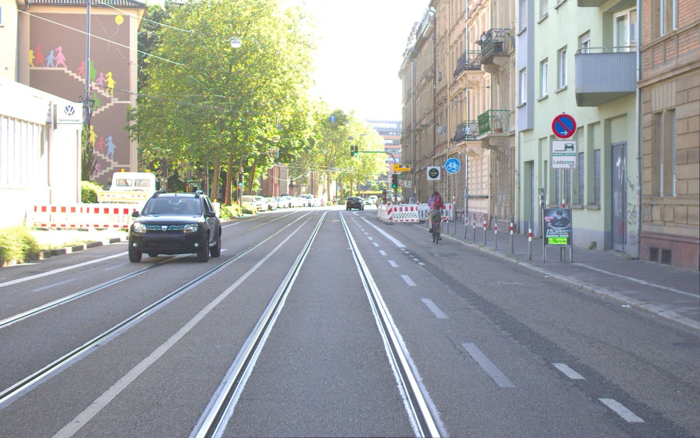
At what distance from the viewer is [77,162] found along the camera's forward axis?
195ft

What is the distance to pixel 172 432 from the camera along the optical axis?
810 centimetres

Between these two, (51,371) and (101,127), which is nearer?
(51,371)

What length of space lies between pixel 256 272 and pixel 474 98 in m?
48.2

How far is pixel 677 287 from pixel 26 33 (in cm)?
6227

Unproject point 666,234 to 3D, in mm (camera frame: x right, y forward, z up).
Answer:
(7221, 28304, -452)

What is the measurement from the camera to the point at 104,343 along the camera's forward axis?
13.0m

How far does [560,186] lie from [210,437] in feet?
116

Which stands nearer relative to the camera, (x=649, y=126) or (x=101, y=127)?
(x=649, y=126)

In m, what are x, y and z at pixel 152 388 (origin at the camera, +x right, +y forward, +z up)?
(-1.51, 9.69, -1.34)

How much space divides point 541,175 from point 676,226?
2061cm

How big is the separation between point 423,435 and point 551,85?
37.5m

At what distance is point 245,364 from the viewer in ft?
36.9

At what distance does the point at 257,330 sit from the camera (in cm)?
1407

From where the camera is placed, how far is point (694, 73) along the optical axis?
1014 inches

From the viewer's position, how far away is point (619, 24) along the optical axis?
33960 millimetres

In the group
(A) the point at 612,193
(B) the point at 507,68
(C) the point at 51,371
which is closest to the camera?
(C) the point at 51,371

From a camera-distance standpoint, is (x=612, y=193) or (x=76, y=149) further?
(x=76, y=149)

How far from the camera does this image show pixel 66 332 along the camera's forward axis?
1355 cm

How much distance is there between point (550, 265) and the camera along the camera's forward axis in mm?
27993

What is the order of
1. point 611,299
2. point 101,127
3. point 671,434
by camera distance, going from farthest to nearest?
point 101,127 → point 611,299 → point 671,434

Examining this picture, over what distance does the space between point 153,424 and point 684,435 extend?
3.54 metres

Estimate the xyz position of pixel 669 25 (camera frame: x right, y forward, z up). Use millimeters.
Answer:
(7360, 28547, 4299)
